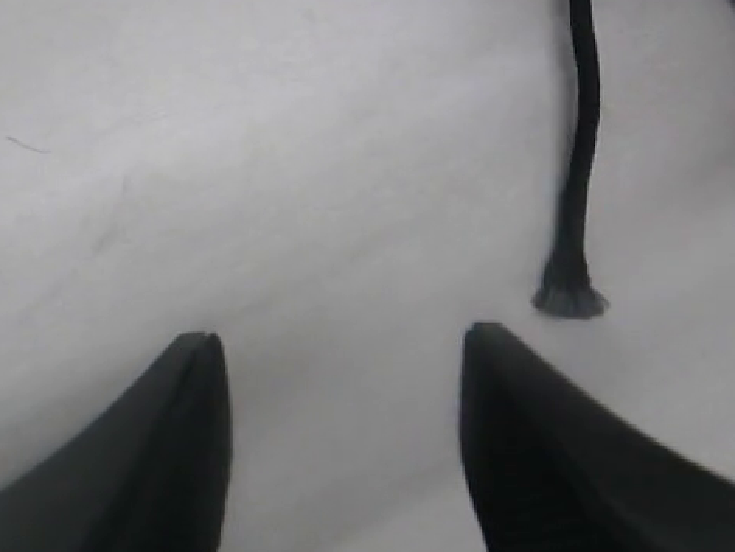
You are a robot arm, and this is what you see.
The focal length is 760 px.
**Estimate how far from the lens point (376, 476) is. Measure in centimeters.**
Estimated at 24.1 cm.

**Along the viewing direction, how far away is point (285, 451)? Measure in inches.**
Close to 9.2 in.

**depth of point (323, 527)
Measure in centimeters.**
The depth is 23.9 cm.

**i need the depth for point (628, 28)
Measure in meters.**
Close to 0.247 m.

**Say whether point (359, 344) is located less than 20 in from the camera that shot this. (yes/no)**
Yes.

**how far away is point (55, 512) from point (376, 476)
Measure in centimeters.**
Around 17.9 cm, point to point.

